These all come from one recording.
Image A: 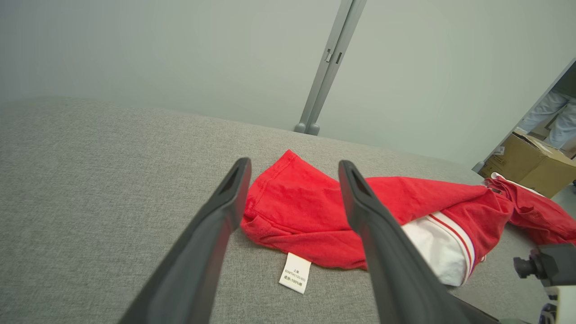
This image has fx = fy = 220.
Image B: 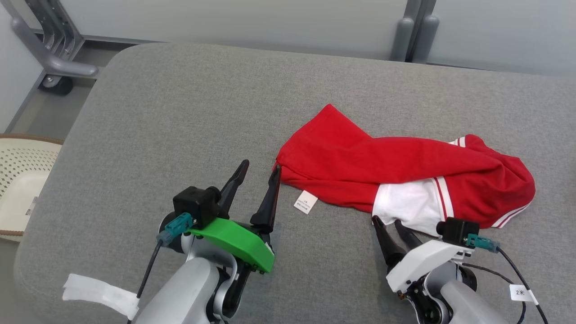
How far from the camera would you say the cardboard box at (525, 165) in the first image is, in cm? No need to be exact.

90

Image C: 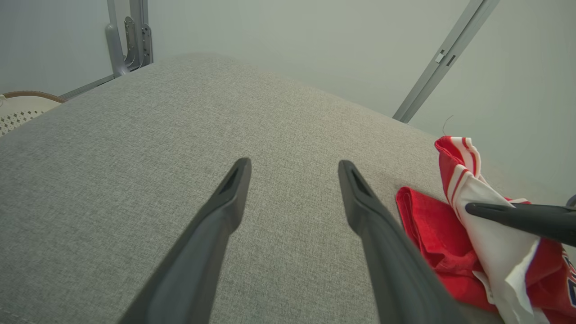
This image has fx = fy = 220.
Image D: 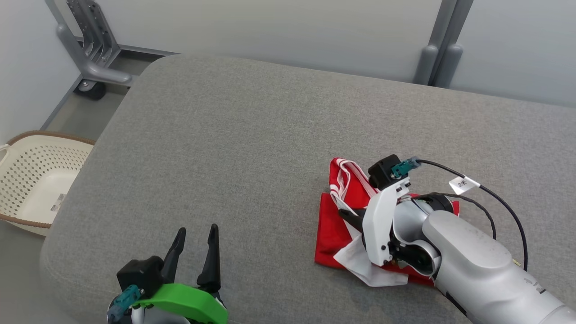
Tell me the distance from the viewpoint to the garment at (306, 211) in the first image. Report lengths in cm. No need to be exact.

26

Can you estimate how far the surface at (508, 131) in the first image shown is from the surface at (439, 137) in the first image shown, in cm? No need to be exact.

37

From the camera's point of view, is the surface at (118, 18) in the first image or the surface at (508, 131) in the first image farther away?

surface at (508, 131) in the first image

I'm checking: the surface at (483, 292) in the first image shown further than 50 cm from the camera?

No

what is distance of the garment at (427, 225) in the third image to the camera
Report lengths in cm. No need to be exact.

23

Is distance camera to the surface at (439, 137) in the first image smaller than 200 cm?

Yes

